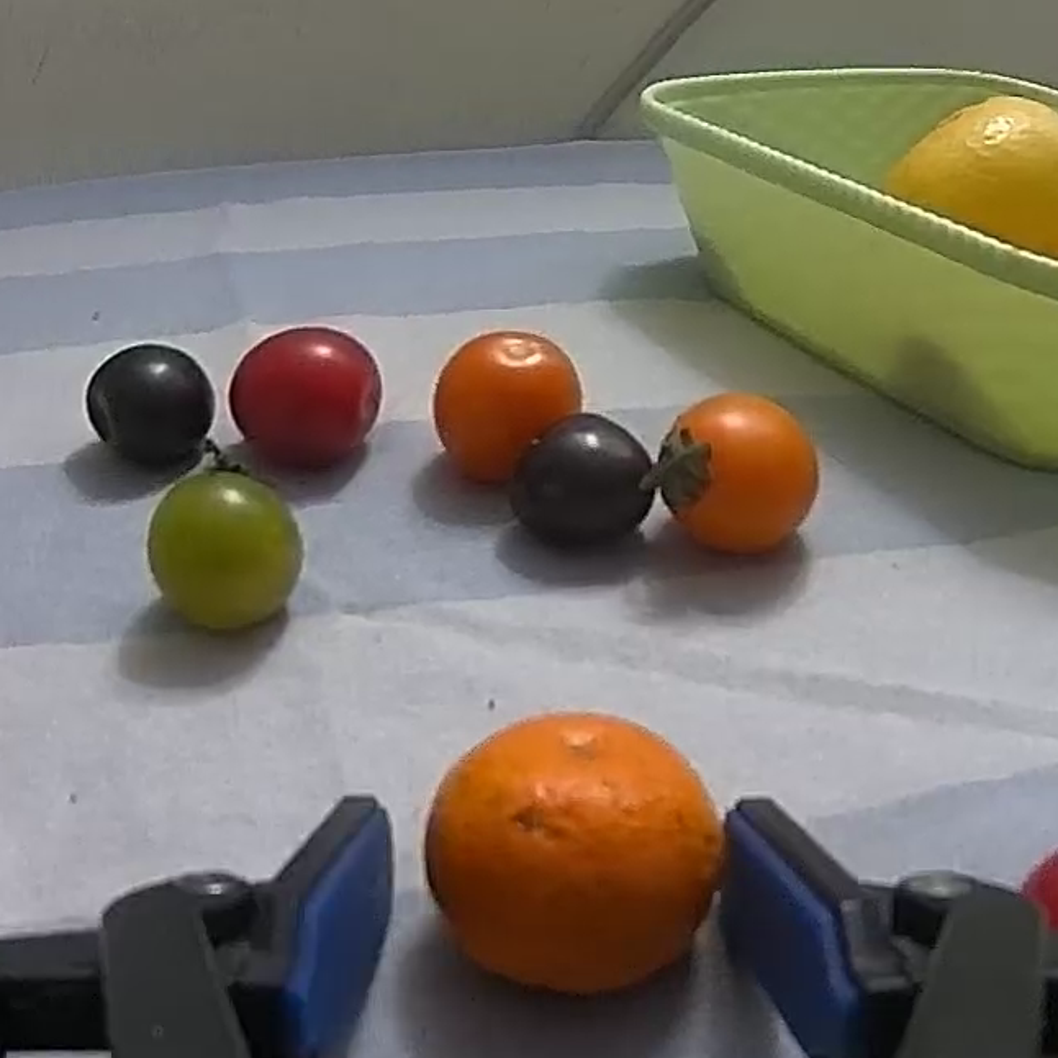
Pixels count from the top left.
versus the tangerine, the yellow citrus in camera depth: farther
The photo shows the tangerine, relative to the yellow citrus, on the left.
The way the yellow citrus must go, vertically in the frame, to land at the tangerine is down.
